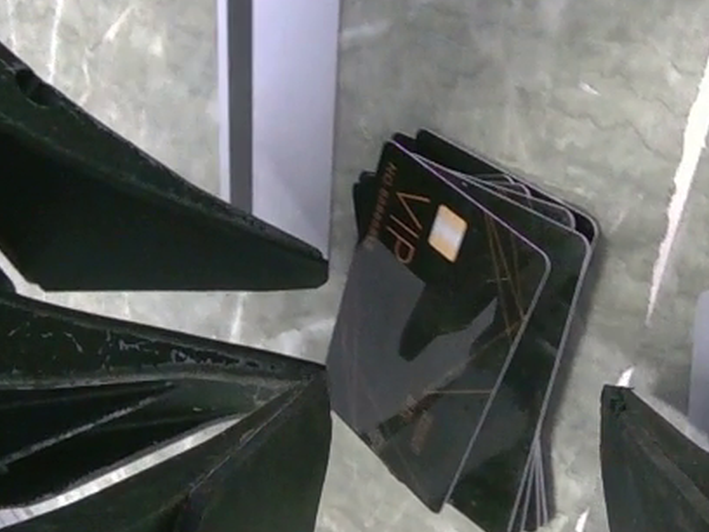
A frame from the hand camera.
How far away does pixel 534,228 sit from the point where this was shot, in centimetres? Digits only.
16
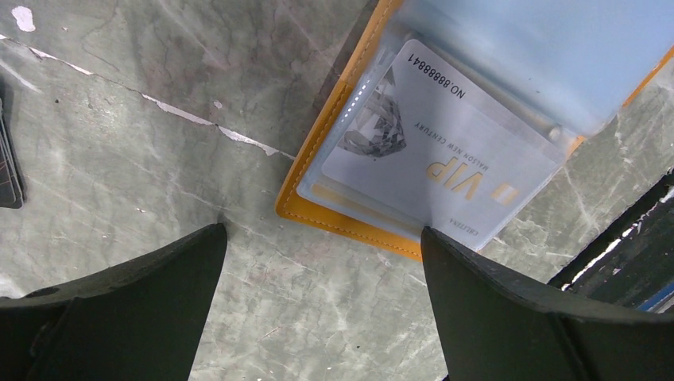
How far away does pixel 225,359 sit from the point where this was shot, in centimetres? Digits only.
20
